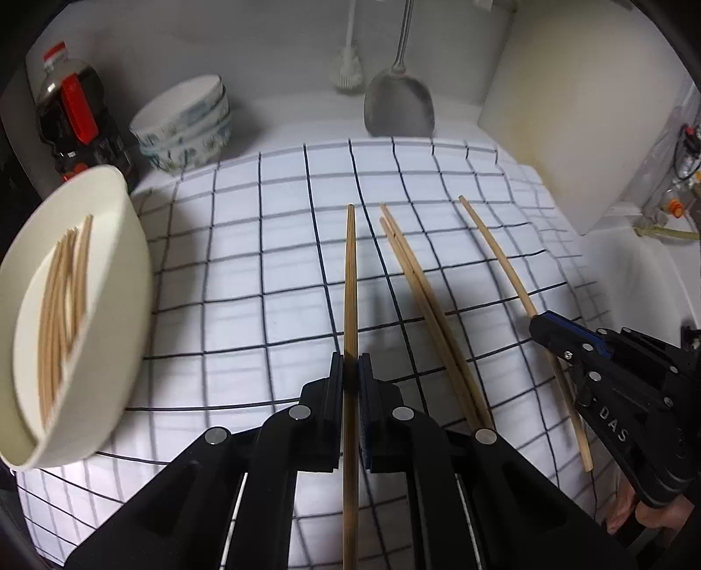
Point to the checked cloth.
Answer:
(246,272)

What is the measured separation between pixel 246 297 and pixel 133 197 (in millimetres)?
227

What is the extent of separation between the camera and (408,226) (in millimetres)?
231

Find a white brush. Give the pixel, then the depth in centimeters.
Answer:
(346, 66), 25.7 centimeters

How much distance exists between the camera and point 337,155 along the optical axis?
0.25 m

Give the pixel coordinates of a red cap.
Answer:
[54,52]

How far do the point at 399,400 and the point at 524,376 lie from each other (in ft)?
0.48

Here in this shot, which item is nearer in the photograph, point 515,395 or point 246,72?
point 515,395

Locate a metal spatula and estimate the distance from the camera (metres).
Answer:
(399, 110), 0.256 metres

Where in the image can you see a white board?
(561, 123)

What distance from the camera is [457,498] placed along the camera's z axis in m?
0.04

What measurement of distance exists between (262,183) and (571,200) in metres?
0.39

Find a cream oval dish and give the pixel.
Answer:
[118,281]

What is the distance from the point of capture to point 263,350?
0.17 meters

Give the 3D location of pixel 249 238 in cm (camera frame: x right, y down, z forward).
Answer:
(-8.7, -4.7, 21.4)

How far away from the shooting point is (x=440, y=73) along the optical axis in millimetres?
295

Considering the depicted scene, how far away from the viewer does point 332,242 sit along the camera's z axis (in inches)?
8.53

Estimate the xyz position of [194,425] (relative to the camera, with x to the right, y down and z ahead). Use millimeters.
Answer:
(-103, 87, 140)

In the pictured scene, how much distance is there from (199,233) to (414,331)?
0.20 m

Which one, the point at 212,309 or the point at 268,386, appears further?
the point at 212,309

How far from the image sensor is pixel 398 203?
0.803 ft

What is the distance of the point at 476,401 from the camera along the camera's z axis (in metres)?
0.16

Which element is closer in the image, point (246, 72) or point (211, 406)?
point (211, 406)
